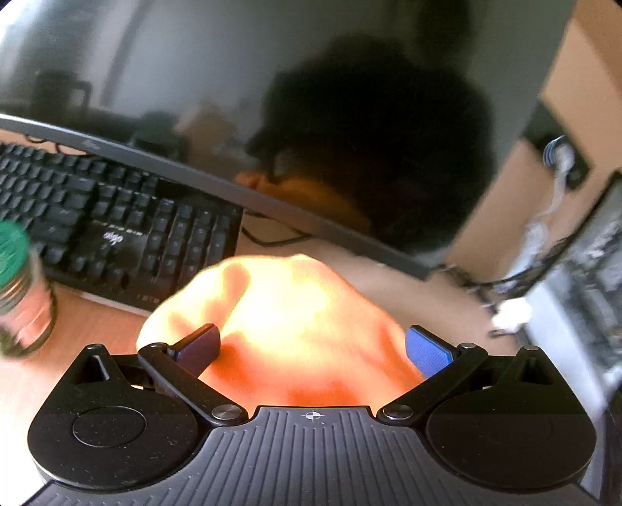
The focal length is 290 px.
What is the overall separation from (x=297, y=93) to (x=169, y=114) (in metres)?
0.107

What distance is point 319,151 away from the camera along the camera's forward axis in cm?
22.4

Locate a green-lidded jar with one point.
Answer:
(20, 288)

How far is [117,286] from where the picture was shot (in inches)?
7.85

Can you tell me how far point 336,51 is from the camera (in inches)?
7.04

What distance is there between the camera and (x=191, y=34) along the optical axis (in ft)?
0.533

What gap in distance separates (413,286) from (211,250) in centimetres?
32.5

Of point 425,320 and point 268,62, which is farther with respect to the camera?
point 425,320

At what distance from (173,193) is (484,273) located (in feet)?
1.934

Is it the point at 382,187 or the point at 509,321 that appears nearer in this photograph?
the point at 382,187

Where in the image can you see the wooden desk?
(97, 323)

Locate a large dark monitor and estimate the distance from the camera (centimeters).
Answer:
[272,97], 19.9 centimeters

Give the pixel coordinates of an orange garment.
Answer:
(280, 311)

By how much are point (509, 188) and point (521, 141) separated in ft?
0.303

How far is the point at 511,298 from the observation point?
1.576 ft

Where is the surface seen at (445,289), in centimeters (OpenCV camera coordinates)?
(24.1, 6.5, 48.8)

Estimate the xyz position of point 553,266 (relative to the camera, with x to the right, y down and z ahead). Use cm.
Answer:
(47.7, 2.5, 42.9)

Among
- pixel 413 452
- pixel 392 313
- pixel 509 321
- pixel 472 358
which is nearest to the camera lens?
pixel 413 452

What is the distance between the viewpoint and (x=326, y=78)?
7.51 inches

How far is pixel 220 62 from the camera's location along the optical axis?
17.9 cm

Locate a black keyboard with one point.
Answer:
(117, 218)

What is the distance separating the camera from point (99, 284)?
192 mm
